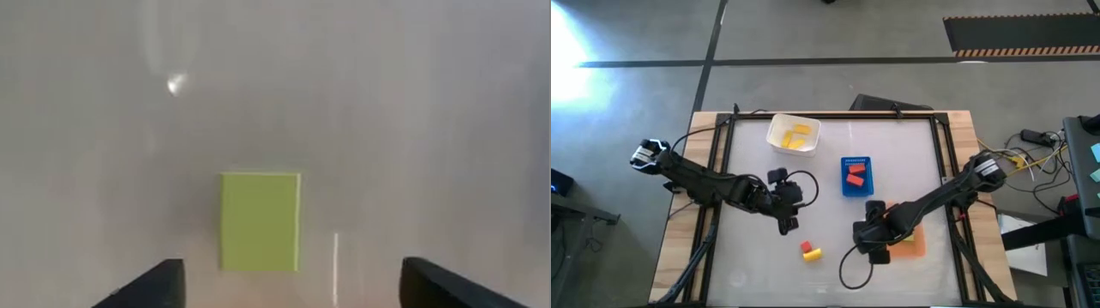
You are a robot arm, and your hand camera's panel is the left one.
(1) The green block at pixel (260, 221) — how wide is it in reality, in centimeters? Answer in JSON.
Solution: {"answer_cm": 3.0}
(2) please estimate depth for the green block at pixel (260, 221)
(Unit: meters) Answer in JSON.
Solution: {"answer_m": 0.182}
